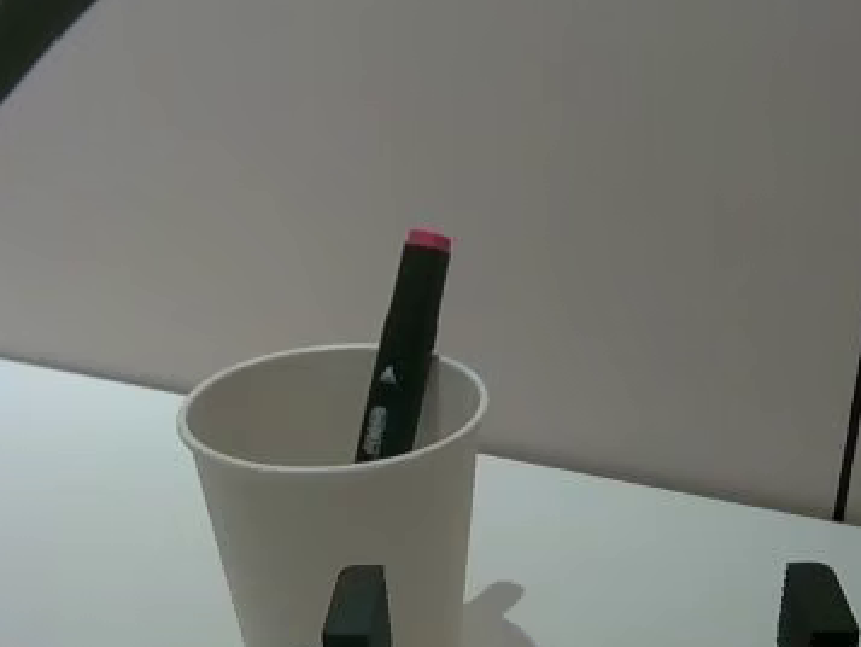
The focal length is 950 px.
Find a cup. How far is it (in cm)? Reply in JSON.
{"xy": [271, 426], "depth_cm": 30.5}
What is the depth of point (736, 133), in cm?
39.0
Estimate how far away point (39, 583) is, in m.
0.381
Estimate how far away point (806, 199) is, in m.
0.390
